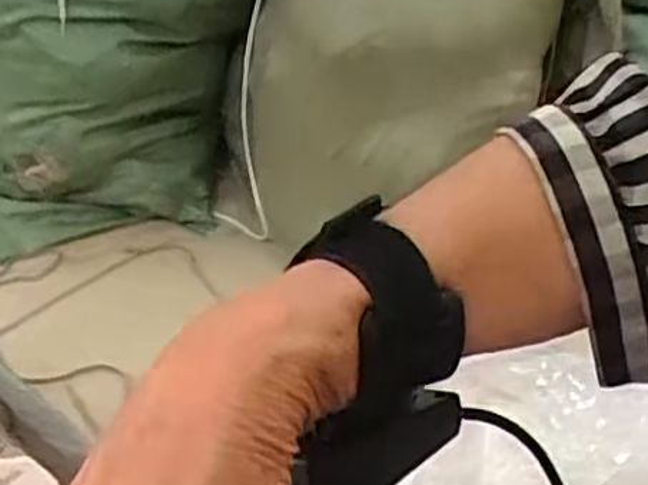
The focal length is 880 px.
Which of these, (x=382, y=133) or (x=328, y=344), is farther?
(x=382, y=133)

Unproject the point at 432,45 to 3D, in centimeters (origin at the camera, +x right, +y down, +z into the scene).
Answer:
(14.2, -25.5, 114.0)

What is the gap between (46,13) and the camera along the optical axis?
122.9cm

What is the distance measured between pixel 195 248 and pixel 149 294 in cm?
9.4

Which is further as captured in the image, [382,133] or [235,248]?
[235,248]

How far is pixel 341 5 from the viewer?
3.300ft

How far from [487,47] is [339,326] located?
999 mm

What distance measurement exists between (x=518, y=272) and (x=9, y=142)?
3.875 ft

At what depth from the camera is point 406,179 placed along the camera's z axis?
45.07 inches

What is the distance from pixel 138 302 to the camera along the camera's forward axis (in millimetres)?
1321

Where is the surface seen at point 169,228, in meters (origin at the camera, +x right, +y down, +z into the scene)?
(-0.228, -0.021, 1.355)

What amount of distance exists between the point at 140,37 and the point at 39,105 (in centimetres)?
17.8

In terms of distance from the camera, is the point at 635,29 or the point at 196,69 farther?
the point at 196,69

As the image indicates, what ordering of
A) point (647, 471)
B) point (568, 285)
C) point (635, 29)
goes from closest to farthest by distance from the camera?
1. point (568, 285)
2. point (647, 471)
3. point (635, 29)

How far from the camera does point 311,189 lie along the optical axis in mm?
1143

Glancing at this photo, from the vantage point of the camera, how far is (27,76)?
131.0cm

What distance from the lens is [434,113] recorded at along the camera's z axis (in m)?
1.039

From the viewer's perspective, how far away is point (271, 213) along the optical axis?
126.5 cm

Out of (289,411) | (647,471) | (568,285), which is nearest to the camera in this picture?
(289,411)

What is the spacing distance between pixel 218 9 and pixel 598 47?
54.9 centimetres

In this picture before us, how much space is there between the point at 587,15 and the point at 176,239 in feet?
2.215

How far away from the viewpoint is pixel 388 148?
3.540ft

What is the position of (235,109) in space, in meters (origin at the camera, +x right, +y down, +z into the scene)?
(-0.135, -0.206, 1.399)
